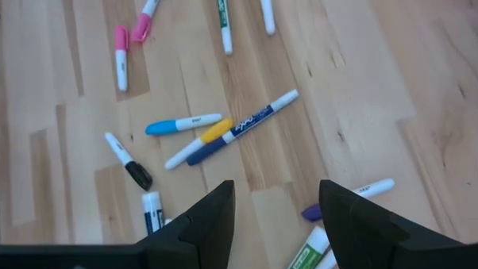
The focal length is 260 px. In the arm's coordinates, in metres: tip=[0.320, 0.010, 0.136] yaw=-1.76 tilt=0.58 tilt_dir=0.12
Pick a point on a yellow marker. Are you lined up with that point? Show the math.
Yellow marker: pixel (214, 132)
Spot straight below the gripper: (293, 191)
Gap right in the picture ~ -0.080 m
Gap up in the picture ~ 0.061 m
Picture right, in the arm's axes = (cos(yaw), sin(yaw)) = (cos(-1.76), sin(-1.76)) = (-0.188, -0.982)
Picture up, in the arm's axes = (-sin(yaw), cos(yaw)) = (0.982, -0.188)
Move = gap right * picture right + gap up * picture up = -0.080 * (-0.188, -0.982) + 0.061 * (0.982, -0.188) = (0.075, 0.067) m
Goal = tip + move = (0.320, 0.010) + (0.075, 0.067) = (0.395, 0.077) m
Distance to move = sqrt(0.075**2 + 0.067**2) = 0.101 m
Lined up (within 0.02 m)? 0.101 >= 0.02, so no
